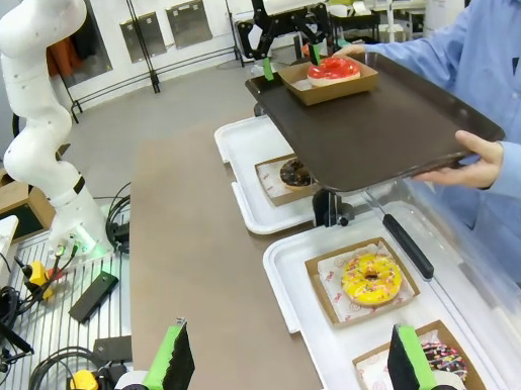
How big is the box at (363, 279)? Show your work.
True span ≈ 14.7 cm
Opposite edges: (318, 296), (404, 265)
Apparent span = √((404 − 318)² + (296 − 265)²) = 91 px
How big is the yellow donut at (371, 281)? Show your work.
True span ≈ 9.1 cm
Opposite edges: (342, 280), (401, 280)
Apparent span = 401 − 342 = 59 px
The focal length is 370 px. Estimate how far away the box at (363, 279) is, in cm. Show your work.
Distance from the camera = focal length × true span ÷ apparent span = 370 × 14.7 ÷ 91 = 59.8 cm
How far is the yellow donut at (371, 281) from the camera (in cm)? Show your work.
Distance from the camera = focal length × true span ÷ apparent span = 370 × 9.1 ÷ 59 = 57.1 cm
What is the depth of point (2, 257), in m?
0.94
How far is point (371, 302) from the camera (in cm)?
52.2
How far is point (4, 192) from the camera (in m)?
2.21
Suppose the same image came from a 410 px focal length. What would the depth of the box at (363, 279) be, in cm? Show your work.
Distance from the camera = focal length × true span ÷ apparent span = 410 × 14.7 ÷ 91 = 66.2 cm
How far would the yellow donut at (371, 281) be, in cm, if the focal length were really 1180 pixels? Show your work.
Distance from the camera = focal length × true span ÷ apparent span = 1180 × 9.1 ÷ 59 = 182.0 cm
